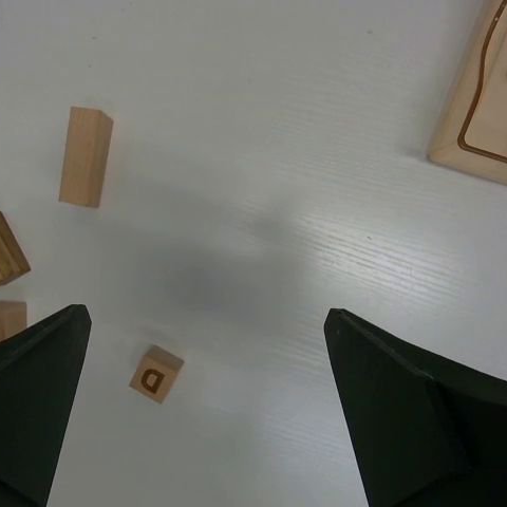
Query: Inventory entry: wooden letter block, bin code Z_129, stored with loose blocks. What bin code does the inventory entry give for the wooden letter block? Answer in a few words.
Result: Bin code Z_129
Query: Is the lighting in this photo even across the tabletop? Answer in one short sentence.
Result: No, a soft grey shadow falls across the middle of the tabletop.
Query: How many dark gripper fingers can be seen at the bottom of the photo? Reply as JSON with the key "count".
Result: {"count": 2}
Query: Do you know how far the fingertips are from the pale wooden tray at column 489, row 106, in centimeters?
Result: 28.8 cm
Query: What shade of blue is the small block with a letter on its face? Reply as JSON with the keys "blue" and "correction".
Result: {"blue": false, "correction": "The small block with a letter on it is light brown wood, not blue."}
